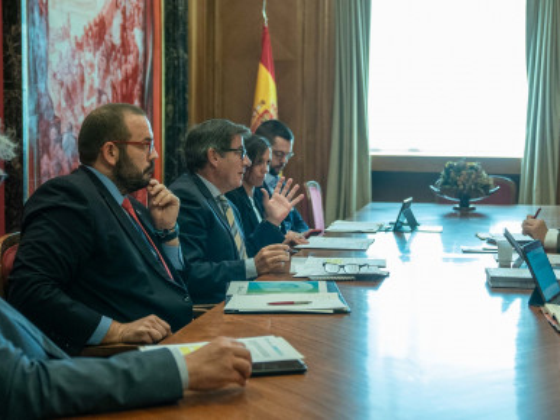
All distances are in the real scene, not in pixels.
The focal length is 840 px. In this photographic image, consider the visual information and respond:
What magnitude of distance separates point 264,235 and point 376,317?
168 cm

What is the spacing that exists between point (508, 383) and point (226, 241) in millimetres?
1889

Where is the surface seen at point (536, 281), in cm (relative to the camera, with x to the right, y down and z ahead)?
(69, 19, 224)

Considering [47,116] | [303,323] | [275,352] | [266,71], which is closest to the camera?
[275,352]

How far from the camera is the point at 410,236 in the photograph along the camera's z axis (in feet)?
13.3

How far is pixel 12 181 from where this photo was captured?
3769 millimetres

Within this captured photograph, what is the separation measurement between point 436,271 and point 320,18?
4687 mm

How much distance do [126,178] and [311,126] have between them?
16.2 ft

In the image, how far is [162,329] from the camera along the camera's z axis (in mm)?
2358

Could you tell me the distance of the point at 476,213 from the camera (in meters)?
5.39

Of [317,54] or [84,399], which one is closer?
[84,399]

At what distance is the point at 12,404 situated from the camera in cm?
132

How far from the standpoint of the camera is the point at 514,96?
726cm

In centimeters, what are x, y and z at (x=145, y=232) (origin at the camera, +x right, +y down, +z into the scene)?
(-42, 7, 265)

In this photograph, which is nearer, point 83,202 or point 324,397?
point 324,397

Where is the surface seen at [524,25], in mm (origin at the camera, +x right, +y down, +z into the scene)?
(2117, -1599, 7170)

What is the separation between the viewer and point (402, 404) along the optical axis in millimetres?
1449

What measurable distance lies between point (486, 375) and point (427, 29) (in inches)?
243

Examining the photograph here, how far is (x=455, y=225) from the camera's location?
4636 millimetres

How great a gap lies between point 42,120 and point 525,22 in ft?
15.0

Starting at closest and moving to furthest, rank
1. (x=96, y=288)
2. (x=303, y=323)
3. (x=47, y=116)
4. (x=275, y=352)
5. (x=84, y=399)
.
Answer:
(x=84, y=399) < (x=275, y=352) < (x=303, y=323) < (x=96, y=288) < (x=47, y=116)

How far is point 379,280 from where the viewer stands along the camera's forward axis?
2.73 meters

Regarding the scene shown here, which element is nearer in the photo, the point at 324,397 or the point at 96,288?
the point at 324,397
